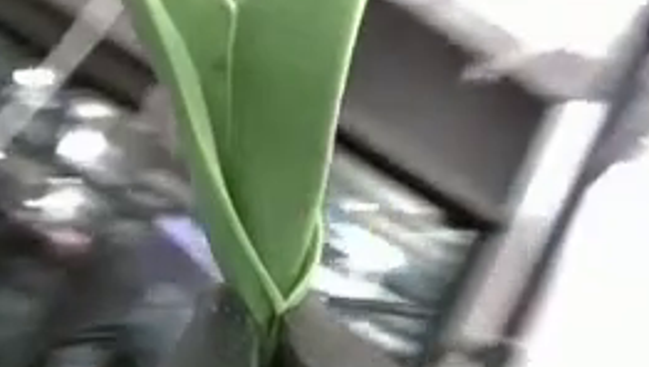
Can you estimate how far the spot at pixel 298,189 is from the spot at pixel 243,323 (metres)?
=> 0.02
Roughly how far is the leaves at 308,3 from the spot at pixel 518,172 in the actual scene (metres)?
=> 3.92
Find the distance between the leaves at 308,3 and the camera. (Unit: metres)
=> 0.10
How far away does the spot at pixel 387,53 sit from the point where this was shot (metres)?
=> 3.72
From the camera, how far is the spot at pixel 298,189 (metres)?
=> 0.10
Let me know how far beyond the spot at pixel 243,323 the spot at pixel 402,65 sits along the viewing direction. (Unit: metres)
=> 3.65
